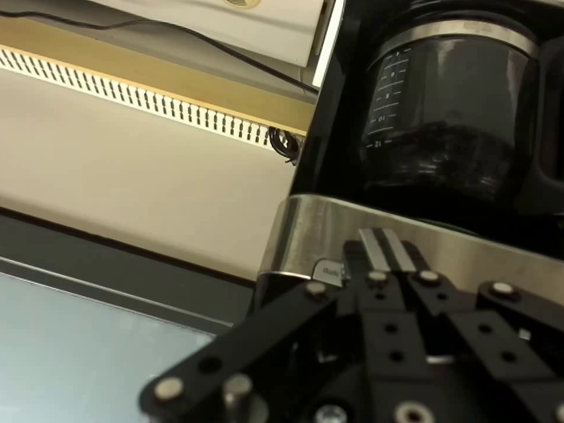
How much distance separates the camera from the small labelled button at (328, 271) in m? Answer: 0.216m.
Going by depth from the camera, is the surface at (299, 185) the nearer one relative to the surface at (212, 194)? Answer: Yes.
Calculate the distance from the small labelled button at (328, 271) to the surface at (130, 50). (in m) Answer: 0.541m.
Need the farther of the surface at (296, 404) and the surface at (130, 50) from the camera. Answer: The surface at (130, 50).
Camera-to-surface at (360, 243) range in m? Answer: 0.160m.
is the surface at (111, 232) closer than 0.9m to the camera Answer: Yes.
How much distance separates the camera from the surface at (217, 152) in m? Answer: 0.644m.
